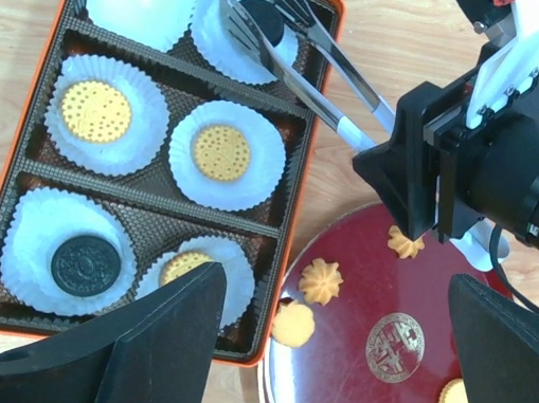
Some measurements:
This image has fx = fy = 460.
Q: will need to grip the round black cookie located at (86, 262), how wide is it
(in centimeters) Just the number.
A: 4.6
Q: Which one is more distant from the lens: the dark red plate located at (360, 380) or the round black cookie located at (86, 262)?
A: dark red plate
